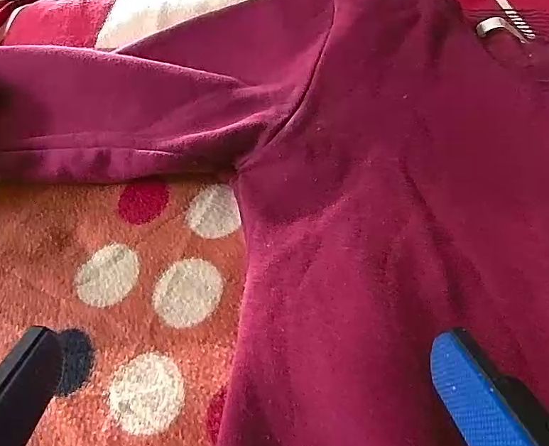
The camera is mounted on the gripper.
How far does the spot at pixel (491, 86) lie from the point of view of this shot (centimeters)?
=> The camera is 25 cm from the spot at pixel (491, 86).
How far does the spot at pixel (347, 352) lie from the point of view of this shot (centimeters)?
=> The camera is 16 cm from the spot at pixel (347, 352).
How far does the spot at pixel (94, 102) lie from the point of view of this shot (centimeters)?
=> The camera is 24 cm from the spot at pixel (94, 102).
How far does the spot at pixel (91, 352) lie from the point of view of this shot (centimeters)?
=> The camera is 17 cm from the spot at pixel (91, 352).
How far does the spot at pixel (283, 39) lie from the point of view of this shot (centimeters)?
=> The camera is 27 cm from the spot at pixel (283, 39).
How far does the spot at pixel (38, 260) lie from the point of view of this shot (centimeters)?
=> The camera is 20 cm from the spot at pixel (38, 260).
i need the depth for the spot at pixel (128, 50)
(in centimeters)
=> Somewhere near 27 cm.
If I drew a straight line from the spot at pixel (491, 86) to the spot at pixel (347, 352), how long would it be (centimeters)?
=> Looks like 20 cm.
